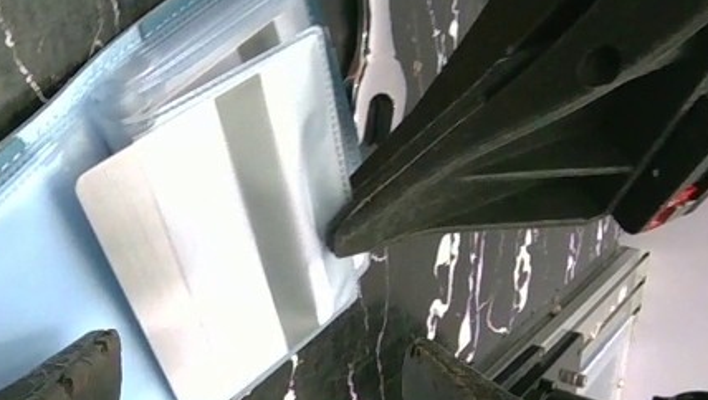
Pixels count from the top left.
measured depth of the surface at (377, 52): 25.3 cm
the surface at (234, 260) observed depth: 18.0 cm
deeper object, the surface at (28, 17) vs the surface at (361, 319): the surface at (361, 319)
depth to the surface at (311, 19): 18.9 cm
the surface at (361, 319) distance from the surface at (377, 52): 10.1 cm
